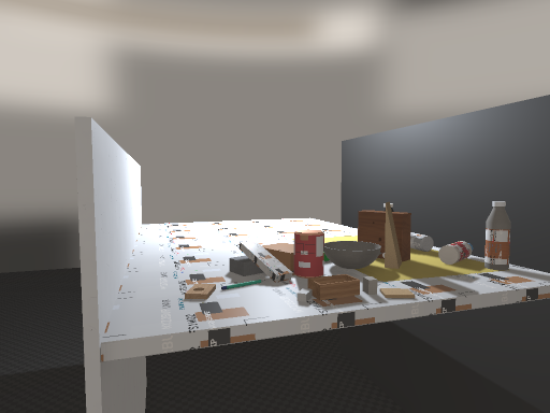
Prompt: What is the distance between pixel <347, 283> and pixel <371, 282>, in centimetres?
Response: About 5.2 centimetres

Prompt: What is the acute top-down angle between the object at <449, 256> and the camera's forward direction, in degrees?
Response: About 46°

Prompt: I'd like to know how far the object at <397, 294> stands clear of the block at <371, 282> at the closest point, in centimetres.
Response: About 1.0 centimetres

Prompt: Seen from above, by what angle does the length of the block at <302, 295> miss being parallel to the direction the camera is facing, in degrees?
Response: About 25°

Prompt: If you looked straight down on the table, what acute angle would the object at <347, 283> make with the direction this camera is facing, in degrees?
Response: About 68°

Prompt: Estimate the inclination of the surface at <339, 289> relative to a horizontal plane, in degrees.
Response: About 90°

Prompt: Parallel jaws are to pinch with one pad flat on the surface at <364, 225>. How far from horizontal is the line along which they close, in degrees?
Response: About 0°

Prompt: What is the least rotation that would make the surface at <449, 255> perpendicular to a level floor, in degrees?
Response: About 0°

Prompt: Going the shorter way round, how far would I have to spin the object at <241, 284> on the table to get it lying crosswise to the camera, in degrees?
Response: About 35°

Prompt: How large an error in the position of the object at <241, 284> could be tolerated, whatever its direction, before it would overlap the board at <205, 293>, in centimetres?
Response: About 1.3 centimetres

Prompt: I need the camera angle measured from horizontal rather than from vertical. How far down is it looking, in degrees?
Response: About 4°

